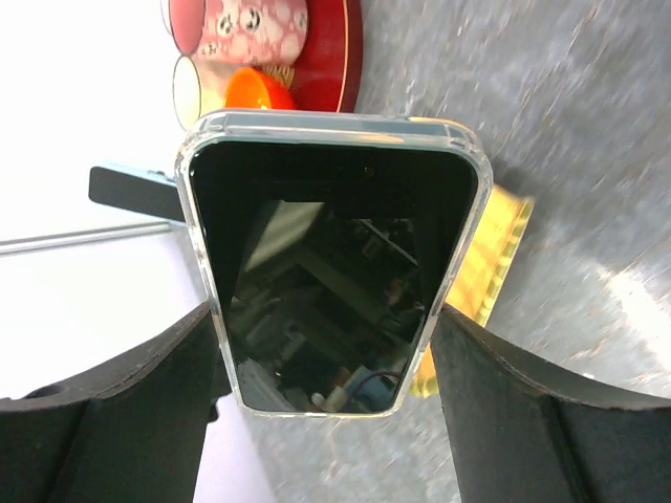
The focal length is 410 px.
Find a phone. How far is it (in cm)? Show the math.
Pixel: (331, 222)
Opposite edges: (198, 261), (457, 267)
Size in pixels = sqrt((457 - 198)^2 + (267 - 261)^2) = 259 px
Physical size: about 7.5 cm
Depth = focal length * physical size / size in pixels = 410 * 7.5 / 259 = 11.9 cm
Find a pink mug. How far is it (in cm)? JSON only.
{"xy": [245, 31], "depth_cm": 38.5}
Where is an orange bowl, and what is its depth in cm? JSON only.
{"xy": [253, 89], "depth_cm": 45.2}
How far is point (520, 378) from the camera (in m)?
0.079
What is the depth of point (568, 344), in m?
0.284
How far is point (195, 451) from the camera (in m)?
0.111
